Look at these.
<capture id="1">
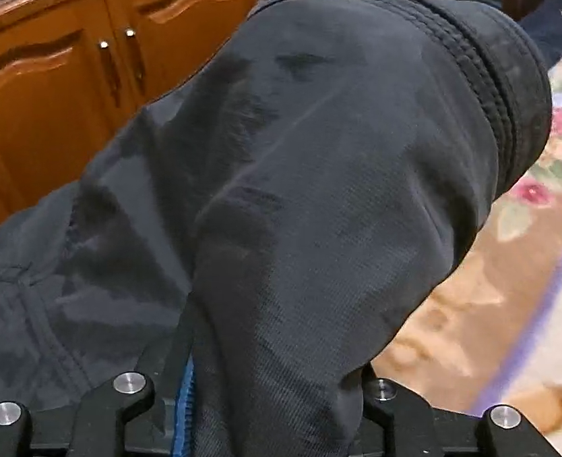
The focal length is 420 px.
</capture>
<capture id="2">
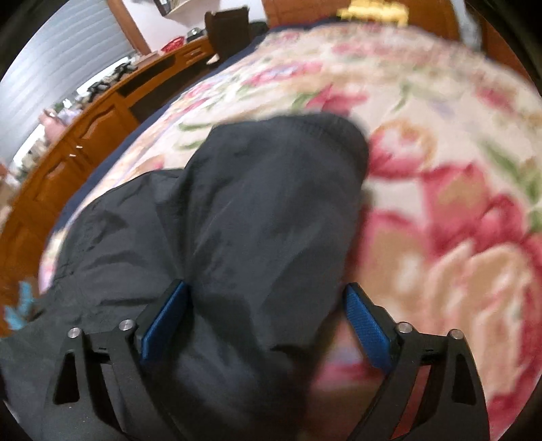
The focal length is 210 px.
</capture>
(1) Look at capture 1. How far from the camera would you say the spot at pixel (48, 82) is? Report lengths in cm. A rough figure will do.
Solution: I'd estimate 60 centimeters.
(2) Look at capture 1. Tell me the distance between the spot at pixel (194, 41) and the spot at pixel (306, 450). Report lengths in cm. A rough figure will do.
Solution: Around 82 centimeters, point to point.
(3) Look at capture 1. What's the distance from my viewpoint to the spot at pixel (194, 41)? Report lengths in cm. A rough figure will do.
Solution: Roughly 76 centimeters.
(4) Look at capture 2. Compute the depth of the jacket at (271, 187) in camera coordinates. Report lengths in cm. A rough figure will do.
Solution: It's roughly 11 centimeters from the lens.
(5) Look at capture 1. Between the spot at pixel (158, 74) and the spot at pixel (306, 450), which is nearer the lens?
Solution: The spot at pixel (306, 450) is nearer.
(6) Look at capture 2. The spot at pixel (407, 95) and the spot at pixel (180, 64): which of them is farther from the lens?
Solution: The spot at pixel (180, 64) lies farther out.
